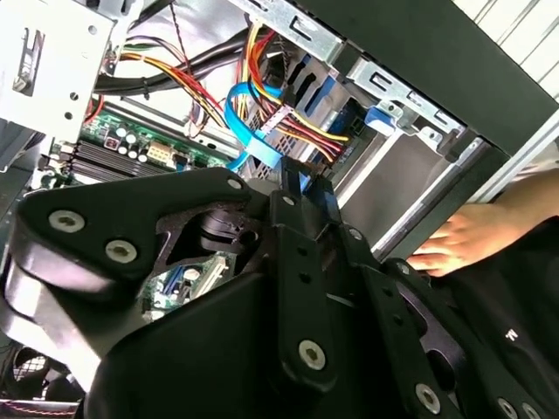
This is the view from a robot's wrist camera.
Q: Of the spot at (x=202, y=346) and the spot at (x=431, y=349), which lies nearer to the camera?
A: The spot at (x=202, y=346).
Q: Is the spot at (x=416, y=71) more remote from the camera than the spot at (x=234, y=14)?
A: Nope
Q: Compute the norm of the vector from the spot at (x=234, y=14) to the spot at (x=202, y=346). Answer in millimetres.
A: roughly 285 mm
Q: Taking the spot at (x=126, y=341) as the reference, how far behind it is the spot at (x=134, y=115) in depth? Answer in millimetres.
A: Estimated 251 mm.
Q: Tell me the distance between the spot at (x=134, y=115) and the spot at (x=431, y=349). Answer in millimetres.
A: I'd say 302 mm.
